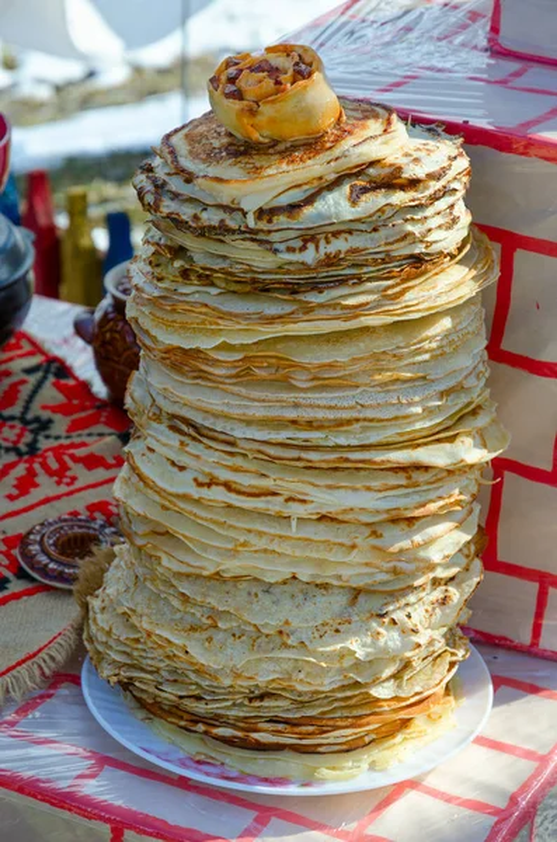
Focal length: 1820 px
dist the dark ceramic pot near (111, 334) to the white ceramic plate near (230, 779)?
50.5 cm
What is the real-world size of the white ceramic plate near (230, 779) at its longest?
23.2 cm
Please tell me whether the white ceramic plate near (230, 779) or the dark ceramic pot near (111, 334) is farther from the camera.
the dark ceramic pot
